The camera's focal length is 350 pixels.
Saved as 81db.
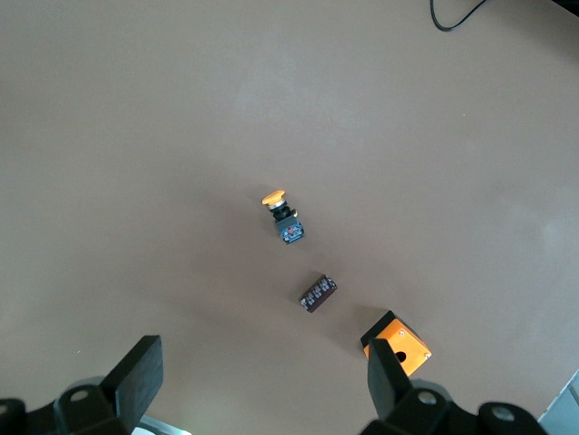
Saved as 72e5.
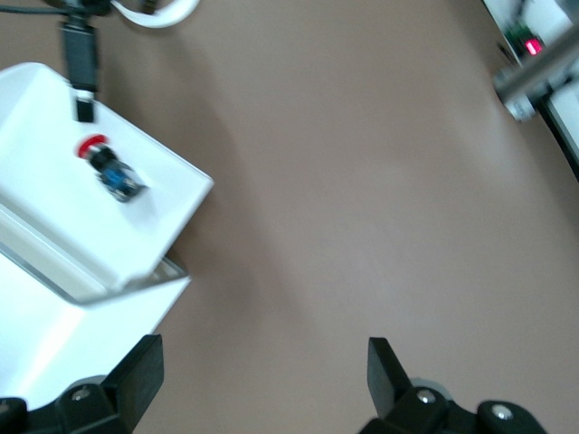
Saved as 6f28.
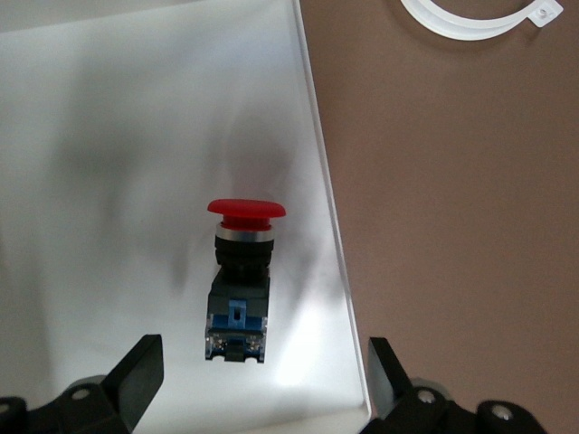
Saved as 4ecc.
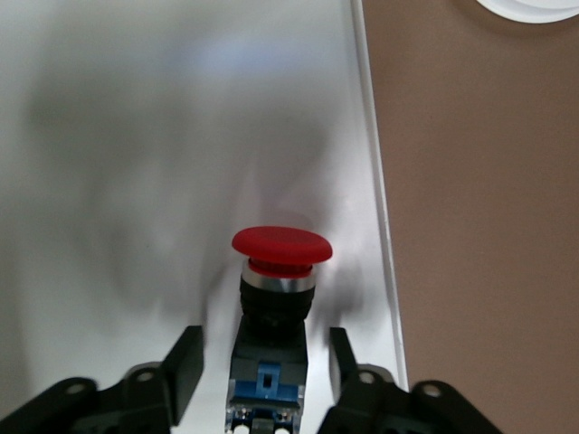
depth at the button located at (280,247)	129 mm
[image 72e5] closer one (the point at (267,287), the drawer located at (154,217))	the drawer located at (154,217)
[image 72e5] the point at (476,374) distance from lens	515 mm
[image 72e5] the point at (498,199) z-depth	531 mm
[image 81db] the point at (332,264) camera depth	590 mm
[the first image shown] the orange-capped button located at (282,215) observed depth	547 mm
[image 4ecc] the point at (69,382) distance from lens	110 mm
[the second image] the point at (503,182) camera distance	532 mm
